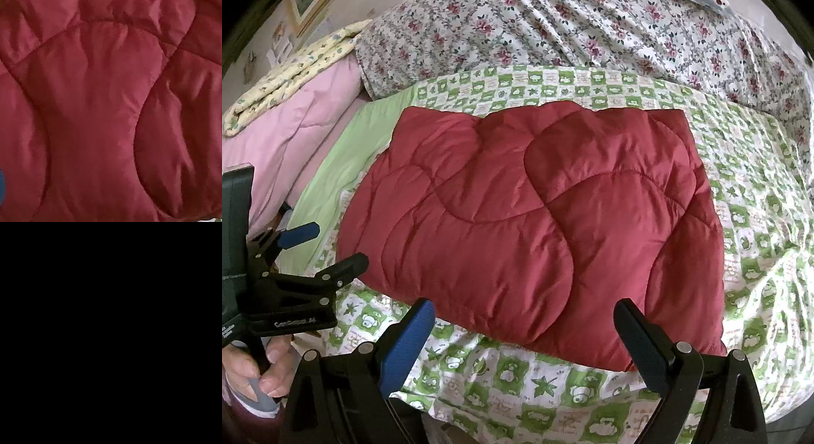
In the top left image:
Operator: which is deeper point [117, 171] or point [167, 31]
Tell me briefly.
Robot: Point [167, 31] is more distant.
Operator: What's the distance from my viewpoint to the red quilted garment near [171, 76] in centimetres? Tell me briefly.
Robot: I'd estimate 18.2 cm.
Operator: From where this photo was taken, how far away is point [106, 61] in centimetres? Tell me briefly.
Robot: Somewhere near 19.2 cm.
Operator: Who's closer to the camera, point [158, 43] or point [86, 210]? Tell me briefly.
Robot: Point [86, 210] is in front.
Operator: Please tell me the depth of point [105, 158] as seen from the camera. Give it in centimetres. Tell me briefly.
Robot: Point [105, 158] sits about 17.1 cm away.
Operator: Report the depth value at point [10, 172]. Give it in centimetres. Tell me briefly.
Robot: Around 17.8 cm.
